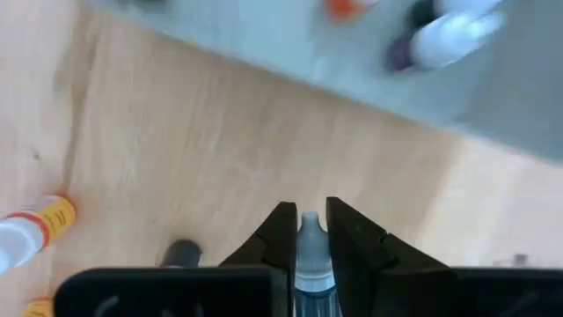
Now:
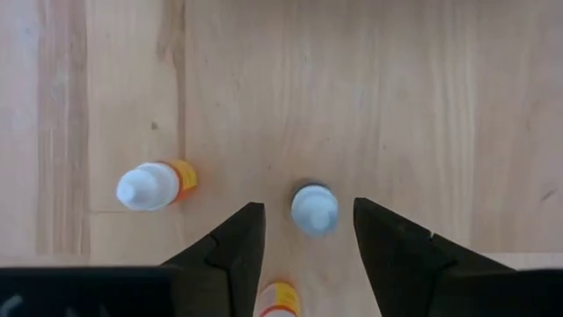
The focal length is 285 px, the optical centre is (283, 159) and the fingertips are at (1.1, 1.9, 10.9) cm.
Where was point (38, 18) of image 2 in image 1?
out of view
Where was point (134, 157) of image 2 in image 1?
[9, 179]
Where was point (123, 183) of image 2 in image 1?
out of view
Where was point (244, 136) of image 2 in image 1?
[135, 189]
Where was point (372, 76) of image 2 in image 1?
[271, 166]
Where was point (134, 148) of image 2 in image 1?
[10, 171]
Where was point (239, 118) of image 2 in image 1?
[134, 171]
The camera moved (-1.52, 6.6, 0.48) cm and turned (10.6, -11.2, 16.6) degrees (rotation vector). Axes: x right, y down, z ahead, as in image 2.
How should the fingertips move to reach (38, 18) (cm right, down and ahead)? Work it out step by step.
Match in image 1: out of view, so can't triangulate
Depth ≈ 13.3 cm
Right of the camera ≈ -11.6 cm
Down from the camera ≈ -6.6 cm
From the fingertips = (right, down, depth) - fingertips = (-11.6, -6.6, 13.3) - (1.1, 1.9, 10.9) = (-12.7, -8.5, 2.4) cm
Between the fingers? no
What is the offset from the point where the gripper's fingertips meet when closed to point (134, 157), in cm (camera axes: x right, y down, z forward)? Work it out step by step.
Match in image 1: (9, 179)
Lens distortion: small
With the camera's turn undone = (9, 179) rotated by (-10.6, 11.2, -16.6) degrees = (111, 289)
Disparity in y = 289 - 157 = 132 px
Pixels from centre = 289 - 159 = 130 px
Depth = (focal length × move down - pixels from centre × move ahead) / disparity = (285 × 6.6 - 130 × 0.48) / 132 = (1881 - 62.4) / 132 = 1818.6 / 132 = 13.8 cm
Right of the camera = (x - centre x) × depth / focal length = (134 - 283) × 13.8 / 285 = -7.2 cm
Down from the camera = (y - centre y) × depth / focal length = (157 - 159) × 13.8 / 285 = -0.1 cm
From the fingertips = (right, down, depth) - fingertips = (-7.2, -0.1, 13.8) - (1.1, 1.9, 10.9) = (-8.3, -2.0, 2.9) cm
Between the fingers? no
